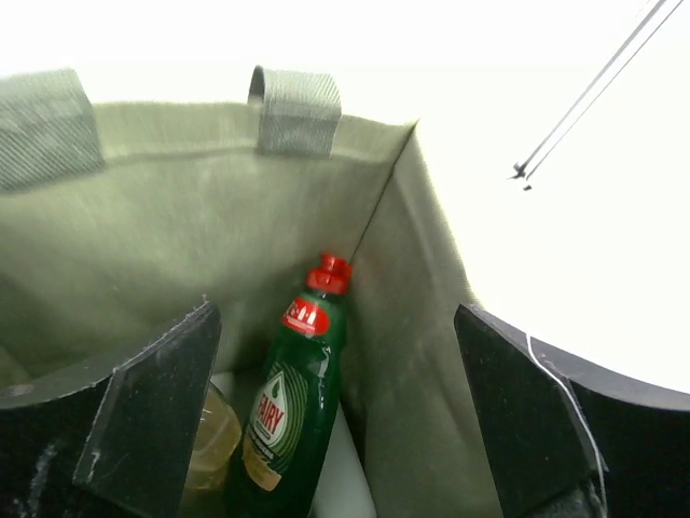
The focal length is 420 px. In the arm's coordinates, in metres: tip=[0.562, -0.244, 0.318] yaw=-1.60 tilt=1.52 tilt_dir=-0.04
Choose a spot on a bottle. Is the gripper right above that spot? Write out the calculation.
Bottle: pixel (276, 463)
Spot straight below the gripper: (270, 448)
Gap right in the image ≈ 0.005 m
Gap up in the image ≈ -0.008 m
Image right, in the arm's axes = (cos(yaw), sin(yaw)) = (cos(-1.60), sin(-1.60)) = (-0.029, -1.000)
Image up, in the arm's axes = (-sin(yaw), cos(yaw)) = (1.000, -0.029)
Move = gap right × image right + gap up × image up = 0.005 × (-0.029, -1.000) + (-0.008) × (1.000, -0.029) = (-0.008, -0.005) m
New position = tip + move = (0.562, -0.244) + (-0.008, -0.005) = (0.554, -0.249) m
Distance to move = √((-0.008)² + (-0.005)²) = 0.009 m
Lined up (within 0.02 m)? 0.009 < 0.02, so yes
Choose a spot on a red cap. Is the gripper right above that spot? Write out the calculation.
Red cap: pixel (331, 275)
Spot straight below the gripper: (270, 448)
Gap right in the image ≈ 0.022 m
Gap up in the image ≈ 0.103 m
Image right, in the arm's axes = (cos(yaw), sin(yaw)) = (cos(-1.60), sin(-1.60)) = (-0.029, -1.000)
Image up, in the arm's axes = (-sin(yaw), cos(yaw)) = (1.000, -0.029)
Move = gap right × image right + gap up × image up = 0.022 × (-0.029, -1.000) + 0.103 × (1.000, -0.029) = (0.102, -0.025) m
New position = tip + move = (0.562, -0.244) + (0.102, -0.025) = (0.664, -0.269) m
Distance to move = √(0.102² + (-0.025)²) = 0.105 m
Lined up (within 0.02 m)? 0.105 ≥ 0.02, so no
